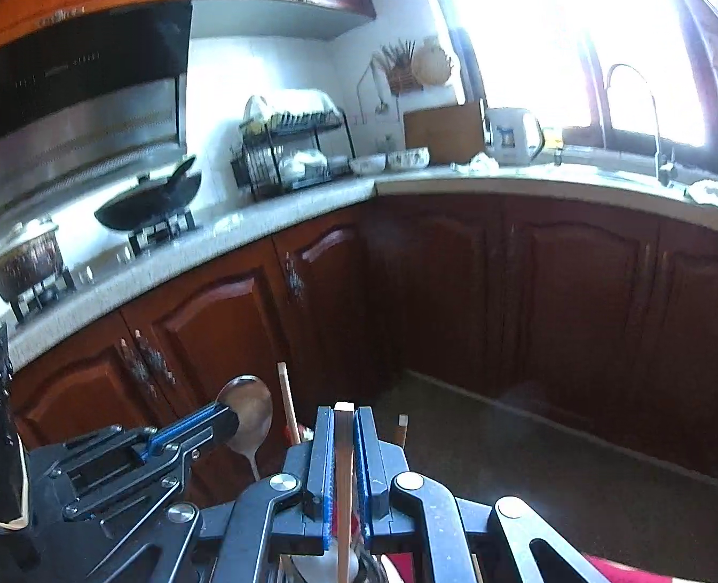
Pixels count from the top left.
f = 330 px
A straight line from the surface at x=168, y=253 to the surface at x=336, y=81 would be 1424 millimeters long.
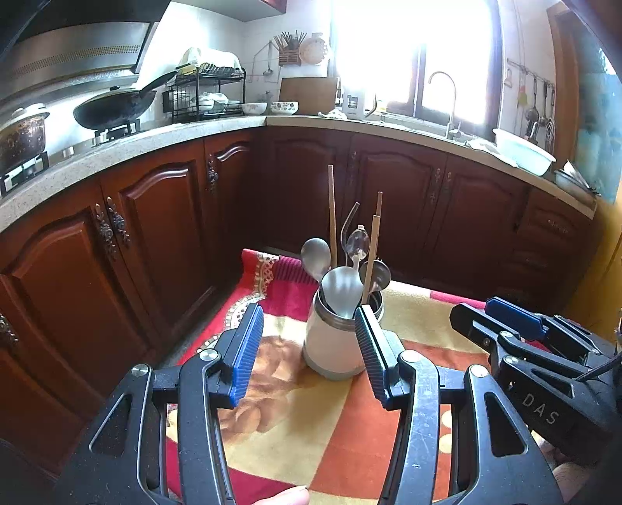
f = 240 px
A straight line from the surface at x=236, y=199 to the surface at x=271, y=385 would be 851 millimeters long.
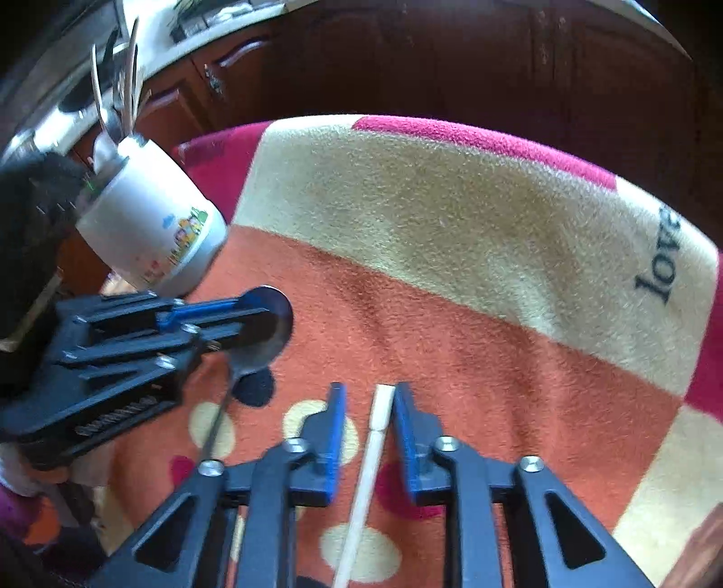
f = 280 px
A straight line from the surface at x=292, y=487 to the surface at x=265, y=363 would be 95 millimeters long.
